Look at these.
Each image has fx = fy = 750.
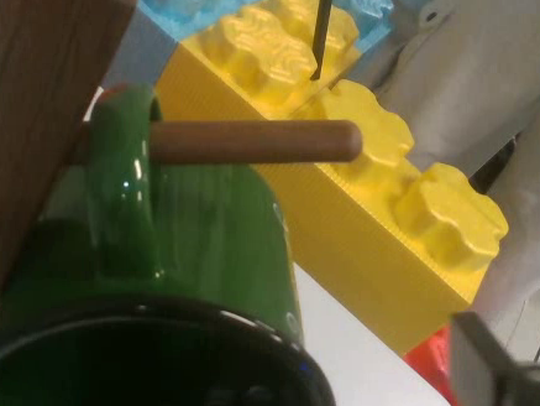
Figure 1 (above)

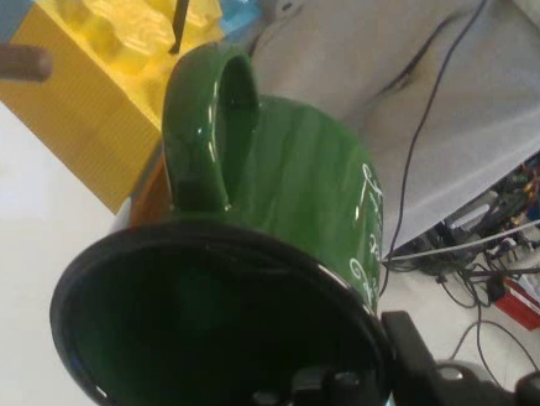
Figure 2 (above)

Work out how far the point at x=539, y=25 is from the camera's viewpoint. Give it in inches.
About 31.2 inches.

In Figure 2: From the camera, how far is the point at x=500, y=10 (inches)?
Close to 32.1 inches.

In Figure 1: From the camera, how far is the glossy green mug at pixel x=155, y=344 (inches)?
7.8 inches or so.

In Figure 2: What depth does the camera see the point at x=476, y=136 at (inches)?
Somewhere near 35.5 inches.

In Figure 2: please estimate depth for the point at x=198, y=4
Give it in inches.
The point at x=198, y=4 sits about 39.5 inches away.

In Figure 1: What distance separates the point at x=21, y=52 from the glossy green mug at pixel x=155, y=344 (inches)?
It's about 3.7 inches.

